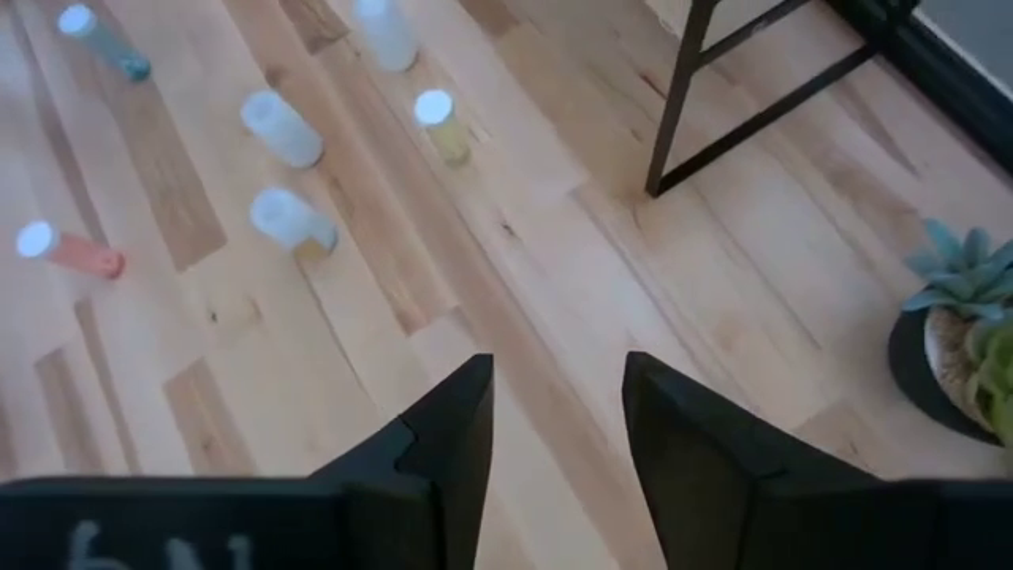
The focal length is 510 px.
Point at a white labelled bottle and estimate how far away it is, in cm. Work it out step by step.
Position in the image: (287, 219)
Edges: (257, 196), (329, 250)
Apparent size = √((329 − 257)² + (250 − 196)²) = 90 px
Actual size ≈ 6.5 cm
Depth = focal length × actual size ÷ apparent size = 510 × 6.5 ÷ 90 = 36.8 cm
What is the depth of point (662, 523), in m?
0.085
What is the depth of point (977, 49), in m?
0.346
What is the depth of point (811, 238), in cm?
34.8
